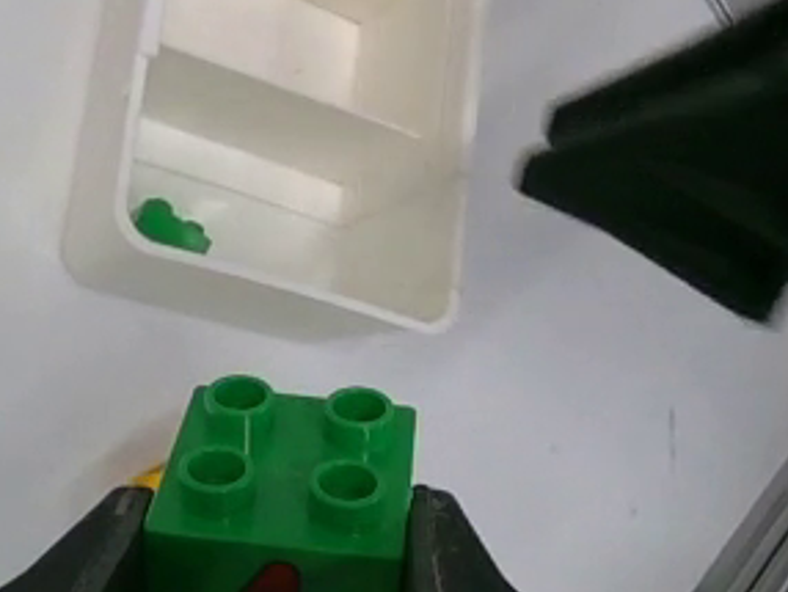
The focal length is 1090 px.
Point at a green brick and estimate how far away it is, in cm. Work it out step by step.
Location: (276, 524)
Edges: (151, 504), (403, 533)
Apparent size = √((403 − 151)² + (533 − 504)²) = 254 px
Physical size ≈ 3.1 cm
Distance = focal length × physical size ÷ apparent size = 1090 × 3.1 ÷ 254 = 13.3 cm
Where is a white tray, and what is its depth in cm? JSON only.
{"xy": [337, 31], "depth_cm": 52.6}
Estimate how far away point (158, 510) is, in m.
0.131
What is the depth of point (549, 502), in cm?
55.2
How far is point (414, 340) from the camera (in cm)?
52.7
